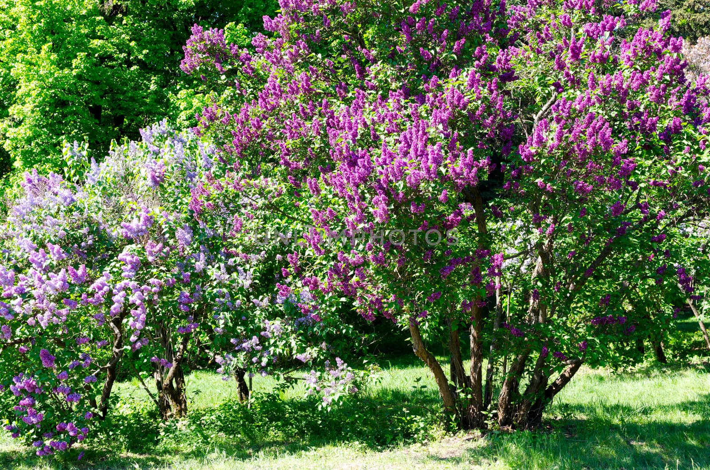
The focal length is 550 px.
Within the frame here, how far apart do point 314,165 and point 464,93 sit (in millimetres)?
1943

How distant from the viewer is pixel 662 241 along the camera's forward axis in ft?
17.9

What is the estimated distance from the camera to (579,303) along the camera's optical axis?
669 cm

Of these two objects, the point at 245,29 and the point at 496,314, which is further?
the point at 245,29

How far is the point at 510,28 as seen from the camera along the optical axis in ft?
22.9

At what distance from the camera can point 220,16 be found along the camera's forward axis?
51.6ft

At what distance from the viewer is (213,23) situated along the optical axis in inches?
619

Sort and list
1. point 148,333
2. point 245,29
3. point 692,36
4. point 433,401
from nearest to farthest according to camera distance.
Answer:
point 148,333 → point 433,401 → point 245,29 → point 692,36

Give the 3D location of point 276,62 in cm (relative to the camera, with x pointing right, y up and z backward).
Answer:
(-103, 228, -723)

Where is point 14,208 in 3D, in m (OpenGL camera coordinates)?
(-3.58, 0.28, -5.79)

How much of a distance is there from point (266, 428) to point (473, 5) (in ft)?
18.8

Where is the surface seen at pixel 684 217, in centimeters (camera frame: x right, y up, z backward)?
(354, 19, -591)

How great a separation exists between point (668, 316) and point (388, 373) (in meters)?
6.02

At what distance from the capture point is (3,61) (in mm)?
14484

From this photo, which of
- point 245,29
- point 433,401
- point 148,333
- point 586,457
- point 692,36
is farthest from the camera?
point 692,36

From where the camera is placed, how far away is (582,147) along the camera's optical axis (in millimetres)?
4656

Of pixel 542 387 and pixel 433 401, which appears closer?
pixel 542 387

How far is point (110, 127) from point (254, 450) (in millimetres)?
11345

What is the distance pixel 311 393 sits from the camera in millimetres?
6066

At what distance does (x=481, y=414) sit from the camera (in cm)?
637

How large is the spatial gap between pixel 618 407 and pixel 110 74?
44.3 ft

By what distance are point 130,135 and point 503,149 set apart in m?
12.7

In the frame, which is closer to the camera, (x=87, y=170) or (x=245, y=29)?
(x=87, y=170)
